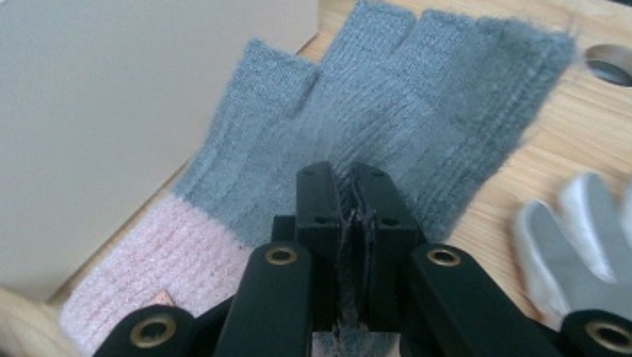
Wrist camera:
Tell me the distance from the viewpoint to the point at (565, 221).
About 215 mm from the camera.
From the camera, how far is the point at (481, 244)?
Somewhere near 230 mm.
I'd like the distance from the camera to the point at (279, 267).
It's 67 mm away.
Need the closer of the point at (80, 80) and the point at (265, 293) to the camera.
The point at (265, 293), it seems.
